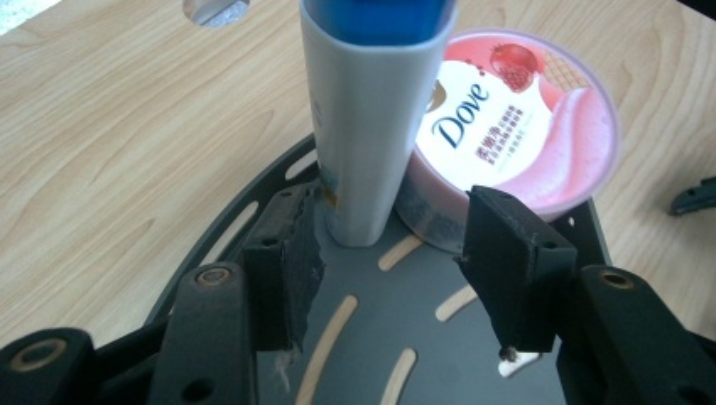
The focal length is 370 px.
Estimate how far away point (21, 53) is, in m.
0.253
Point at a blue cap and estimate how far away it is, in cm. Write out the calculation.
Location: (380, 22)
Endpoints: (316, 22), (446, 22)
Span in pixels = 446 - 316 = 130 px
Physical span ≈ 2.5 cm
Distance from the camera = focal length × physical span / span in pixels = 370 × 2.5 / 130 = 7.1 cm
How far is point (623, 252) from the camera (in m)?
0.214
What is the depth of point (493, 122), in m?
0.157
